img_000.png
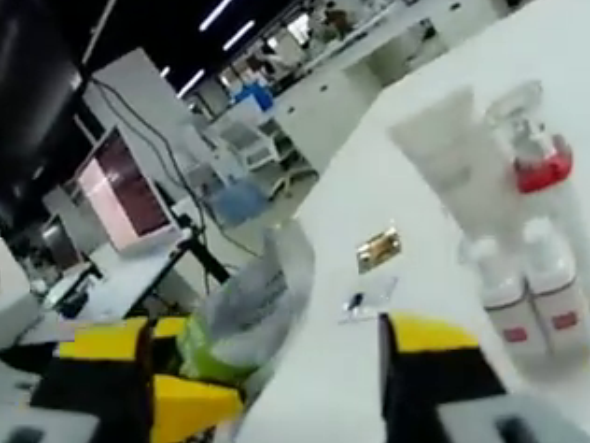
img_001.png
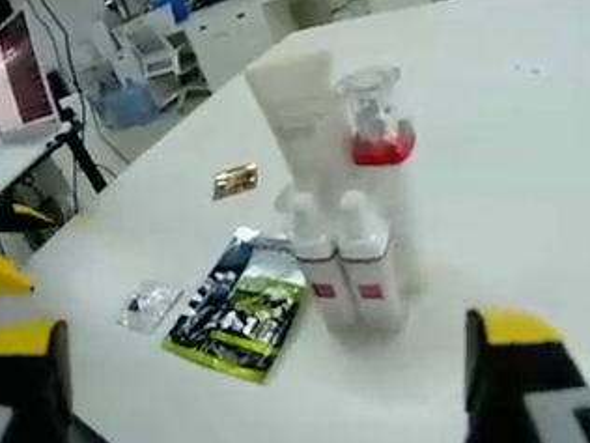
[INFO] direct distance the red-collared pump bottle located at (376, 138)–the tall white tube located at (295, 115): 0.05m
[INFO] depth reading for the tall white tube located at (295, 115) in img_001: 0.24m
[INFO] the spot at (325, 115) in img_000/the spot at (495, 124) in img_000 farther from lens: the spot at (325, 115) in img_000
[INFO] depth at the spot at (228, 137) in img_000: 3.74m
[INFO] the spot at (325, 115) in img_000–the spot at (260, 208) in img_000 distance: 1.26m
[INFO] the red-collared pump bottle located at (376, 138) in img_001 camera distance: 0.23m
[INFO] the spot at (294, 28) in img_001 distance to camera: 2.78m
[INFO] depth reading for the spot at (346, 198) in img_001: 0.22m
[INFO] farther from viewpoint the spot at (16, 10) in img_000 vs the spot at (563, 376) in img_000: the spot at (16, 10) in img_000
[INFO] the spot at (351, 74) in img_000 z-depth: 2.68m
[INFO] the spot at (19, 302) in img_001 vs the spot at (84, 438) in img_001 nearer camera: the spot at (84, 438) in img_001
